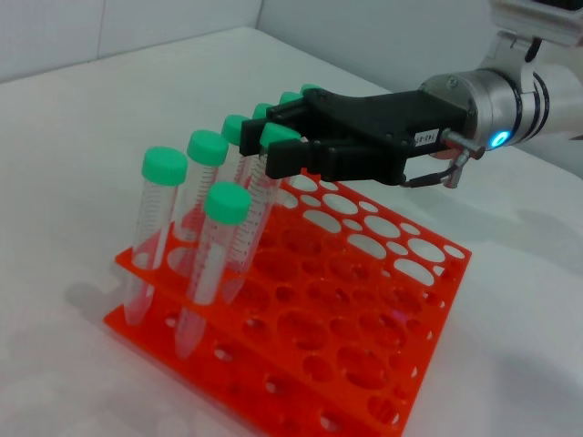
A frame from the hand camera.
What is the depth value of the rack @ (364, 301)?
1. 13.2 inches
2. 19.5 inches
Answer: 1. 13.2 inches
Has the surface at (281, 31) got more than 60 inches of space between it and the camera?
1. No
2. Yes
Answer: 1. No
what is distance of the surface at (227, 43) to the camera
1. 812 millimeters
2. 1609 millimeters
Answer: 1. 812 millimeters
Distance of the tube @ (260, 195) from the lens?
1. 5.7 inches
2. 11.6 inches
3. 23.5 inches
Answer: 2. 11.6 inches
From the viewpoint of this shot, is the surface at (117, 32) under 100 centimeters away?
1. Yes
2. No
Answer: 1. Yes
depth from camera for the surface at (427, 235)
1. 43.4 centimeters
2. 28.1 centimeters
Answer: 1. 43.4 centimeters
